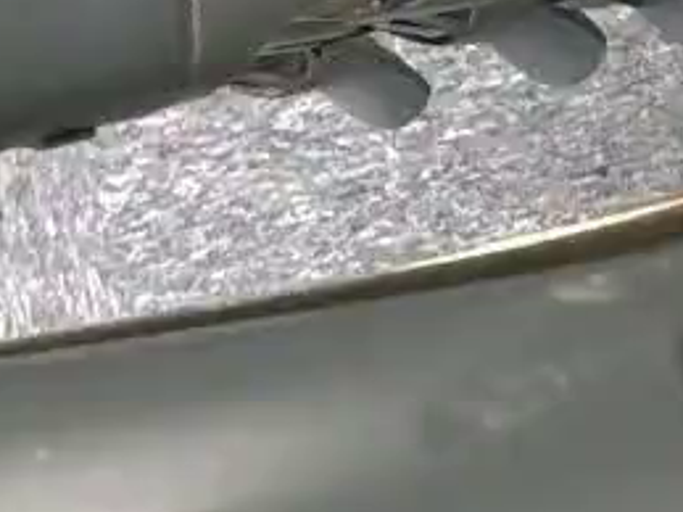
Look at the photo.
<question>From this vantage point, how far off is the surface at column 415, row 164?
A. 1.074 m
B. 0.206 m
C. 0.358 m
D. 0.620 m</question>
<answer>D</answer>
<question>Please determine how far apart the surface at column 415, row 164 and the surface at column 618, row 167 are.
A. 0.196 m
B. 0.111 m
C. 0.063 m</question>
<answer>B</answer>
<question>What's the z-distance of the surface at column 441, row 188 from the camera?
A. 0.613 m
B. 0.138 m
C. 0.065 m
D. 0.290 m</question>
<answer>A</answer>
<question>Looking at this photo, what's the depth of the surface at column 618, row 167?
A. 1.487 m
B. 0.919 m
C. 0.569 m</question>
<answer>C</answer>
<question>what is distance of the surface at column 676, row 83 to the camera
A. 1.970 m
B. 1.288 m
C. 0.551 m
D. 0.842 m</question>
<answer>C</answer>
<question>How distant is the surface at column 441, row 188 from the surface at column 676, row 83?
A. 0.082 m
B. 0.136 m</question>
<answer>B</answer>
